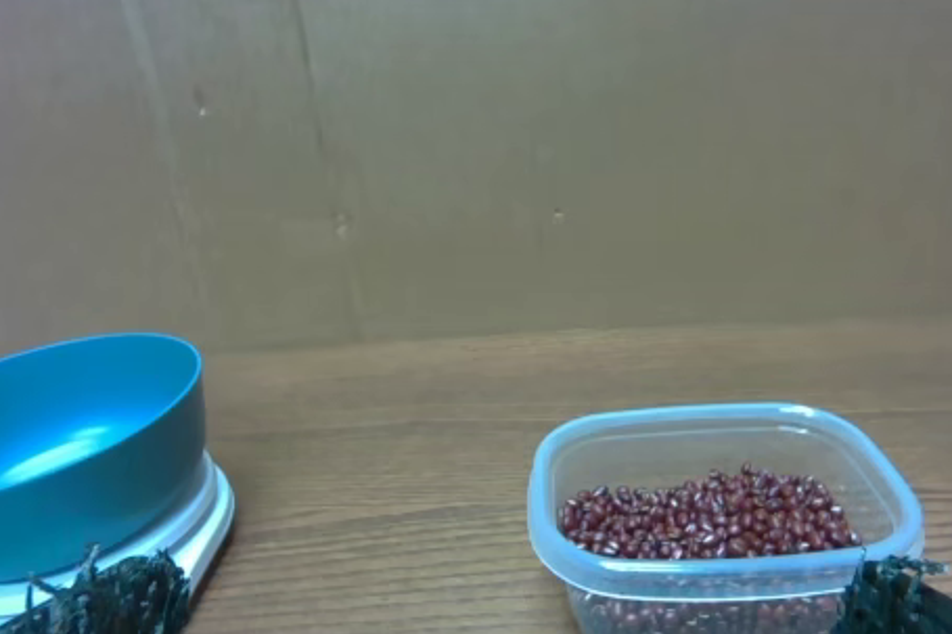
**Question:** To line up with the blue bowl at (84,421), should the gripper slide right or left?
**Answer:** left

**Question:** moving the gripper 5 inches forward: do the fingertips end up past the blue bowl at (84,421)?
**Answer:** no

